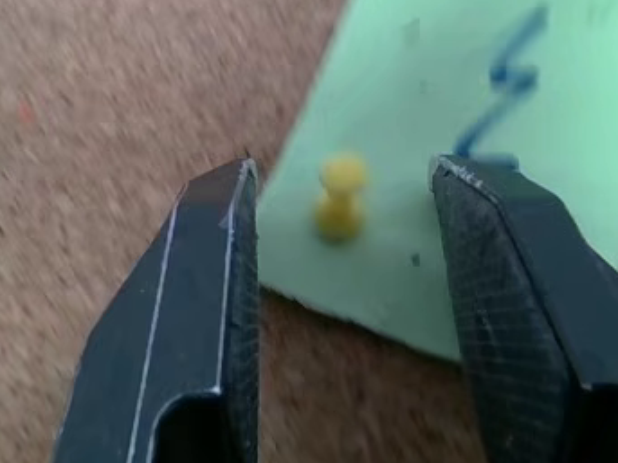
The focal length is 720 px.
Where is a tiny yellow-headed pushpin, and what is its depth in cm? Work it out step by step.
Pixel: (345, 170)
Edges: (337, 241), (345, 154)
Span in pixels = √((345 − 337)² + (241 − 154)²) = 87 px
True span ≈ 1.4 cm
Depth = focal length × true span / span in pixels = 720 × 1.4 / 87 = 11.6 cm
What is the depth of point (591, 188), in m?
0.11
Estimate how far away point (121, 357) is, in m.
0.06
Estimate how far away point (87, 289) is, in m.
0.11
